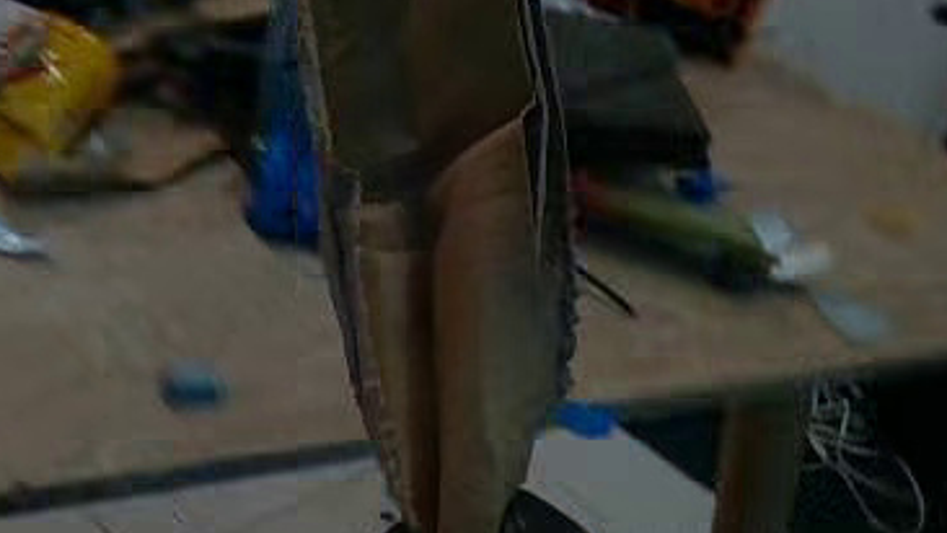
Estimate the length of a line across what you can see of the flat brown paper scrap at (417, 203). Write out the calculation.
Physical span ≈ 2.7 cm
Edges: (321, 212), (570, 189)
Span in pixels = √((570 − 321)² + (212 − 189)²) = 250 px
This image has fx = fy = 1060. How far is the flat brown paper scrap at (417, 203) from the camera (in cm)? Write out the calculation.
Distance = focal length × physical span ÷ span in pixels = 1060 × 2.7 ÷ 250 = 11.4 cm
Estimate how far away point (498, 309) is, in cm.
10.3
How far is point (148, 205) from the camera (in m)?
0.452
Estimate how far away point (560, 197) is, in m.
0.109
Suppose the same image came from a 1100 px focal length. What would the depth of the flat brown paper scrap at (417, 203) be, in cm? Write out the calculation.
Distance = focal length × physical span ÷ span in pixels = 1100 × 2.7 ÷ 250 = 11.9 cm
